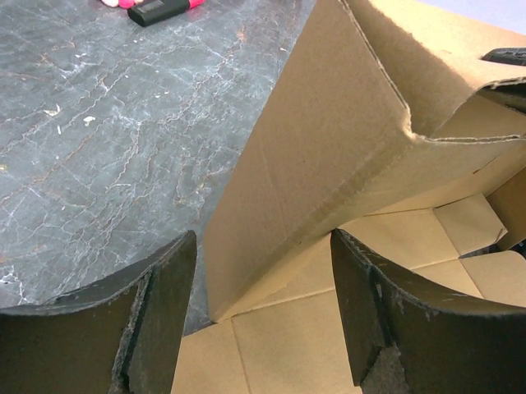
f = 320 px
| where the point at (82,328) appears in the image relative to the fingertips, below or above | Below. |
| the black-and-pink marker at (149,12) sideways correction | Left by 0.121 m. |
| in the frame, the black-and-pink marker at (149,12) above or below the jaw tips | Above. |
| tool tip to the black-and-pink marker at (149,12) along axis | 0.280 m. |
